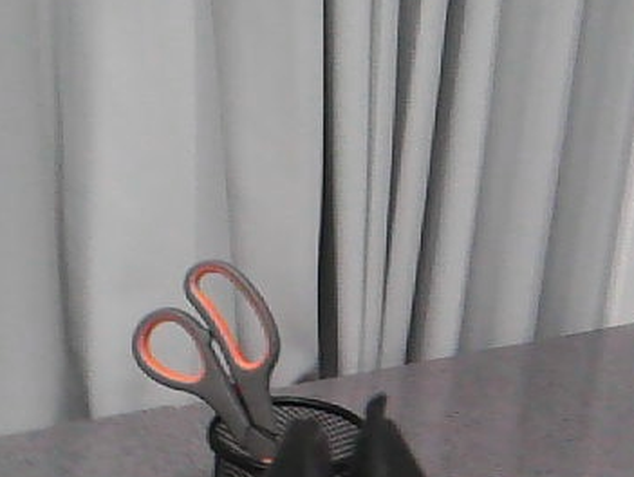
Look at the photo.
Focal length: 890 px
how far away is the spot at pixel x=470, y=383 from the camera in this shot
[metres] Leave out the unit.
0.821
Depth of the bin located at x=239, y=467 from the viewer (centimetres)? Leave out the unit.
44.9
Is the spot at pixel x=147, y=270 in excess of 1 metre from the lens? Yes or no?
no
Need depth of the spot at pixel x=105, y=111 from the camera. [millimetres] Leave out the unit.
649
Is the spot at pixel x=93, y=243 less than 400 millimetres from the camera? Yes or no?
no
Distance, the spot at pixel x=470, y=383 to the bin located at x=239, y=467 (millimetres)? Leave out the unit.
414
